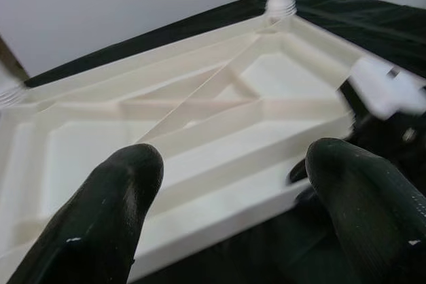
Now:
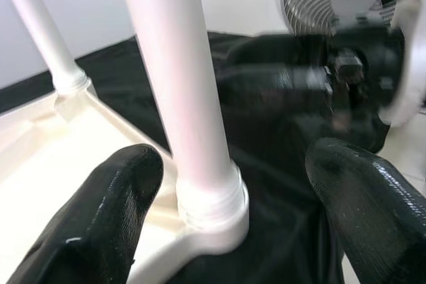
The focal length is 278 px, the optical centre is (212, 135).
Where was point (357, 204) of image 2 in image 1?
on the gripper
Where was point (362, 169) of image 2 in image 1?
on the gripper
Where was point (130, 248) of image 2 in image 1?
on the gripper
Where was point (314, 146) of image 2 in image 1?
on the gripper
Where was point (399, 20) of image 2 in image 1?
out of view
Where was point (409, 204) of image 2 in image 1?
on the gripper
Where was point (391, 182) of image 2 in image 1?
on the gripper
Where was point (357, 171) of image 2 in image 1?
on the gripper
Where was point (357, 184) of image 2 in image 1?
on the gripper
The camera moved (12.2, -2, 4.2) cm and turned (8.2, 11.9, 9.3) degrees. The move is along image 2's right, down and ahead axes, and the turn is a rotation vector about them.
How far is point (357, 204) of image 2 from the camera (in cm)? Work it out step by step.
Same point in image 1: it moves with the camera, so can't triangulate
Estimated depth ≈ 7.3 cm
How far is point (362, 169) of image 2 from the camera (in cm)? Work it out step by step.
Same point in image 1: it moves with the camera, so can't triangulate
Estimated depth ≈ 7.1 cm
